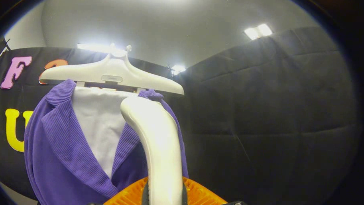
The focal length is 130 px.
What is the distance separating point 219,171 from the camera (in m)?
0.558

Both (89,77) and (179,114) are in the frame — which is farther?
(179,114)

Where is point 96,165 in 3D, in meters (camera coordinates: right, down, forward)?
(-0.136, 0.113, 0.152)

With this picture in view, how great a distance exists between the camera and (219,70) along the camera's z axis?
752 millimetres

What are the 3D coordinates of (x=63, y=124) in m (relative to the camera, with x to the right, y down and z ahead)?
(-0.187, 0.033, 0.142)

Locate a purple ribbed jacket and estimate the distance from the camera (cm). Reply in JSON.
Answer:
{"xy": [65, 158], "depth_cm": 11.9}

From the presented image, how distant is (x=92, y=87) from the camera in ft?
0.713

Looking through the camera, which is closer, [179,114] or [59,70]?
[59,70]

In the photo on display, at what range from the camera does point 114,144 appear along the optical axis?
0.199 m

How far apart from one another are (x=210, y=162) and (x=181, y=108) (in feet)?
1.535

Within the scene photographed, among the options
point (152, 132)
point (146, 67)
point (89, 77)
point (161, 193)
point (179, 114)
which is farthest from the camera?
point (146, 67)

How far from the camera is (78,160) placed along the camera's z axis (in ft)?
0.446

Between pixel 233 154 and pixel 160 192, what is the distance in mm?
564

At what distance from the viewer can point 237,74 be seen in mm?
643

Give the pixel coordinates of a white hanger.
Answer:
[111, 74]

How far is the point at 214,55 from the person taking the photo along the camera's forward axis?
2.684 feet

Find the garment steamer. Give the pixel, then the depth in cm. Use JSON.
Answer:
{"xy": [158, 162], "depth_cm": 10.3}

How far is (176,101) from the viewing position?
3.235ft

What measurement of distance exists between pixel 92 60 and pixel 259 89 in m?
1.066

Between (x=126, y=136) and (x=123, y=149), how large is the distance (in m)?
0.028

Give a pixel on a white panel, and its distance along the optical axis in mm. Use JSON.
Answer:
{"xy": [97, 125], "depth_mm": 200}
